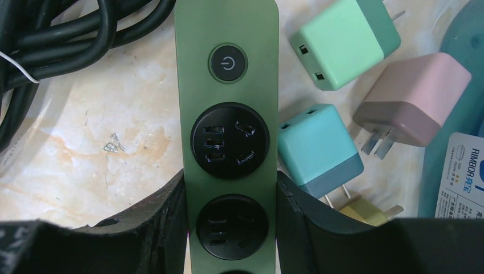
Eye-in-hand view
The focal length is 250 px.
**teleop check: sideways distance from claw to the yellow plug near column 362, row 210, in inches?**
right: 3.2in

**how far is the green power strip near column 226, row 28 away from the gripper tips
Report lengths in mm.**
about 82mm

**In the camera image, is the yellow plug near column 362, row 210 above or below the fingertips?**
below

